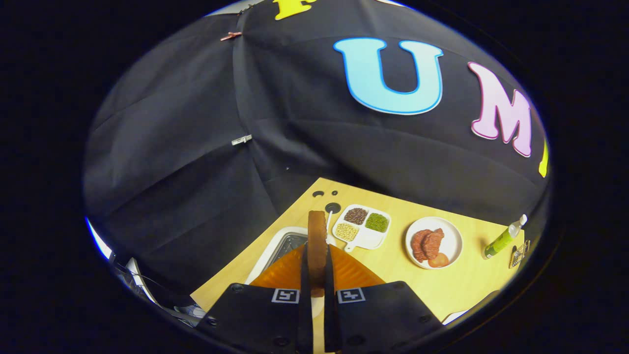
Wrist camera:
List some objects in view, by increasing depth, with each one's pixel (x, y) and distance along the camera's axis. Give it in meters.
brown cooked meat: [430, 245], 0.325 m
brown cooked meat: [417, 239], 0.362 m
white divided tray: [366, 238], 0.401 m

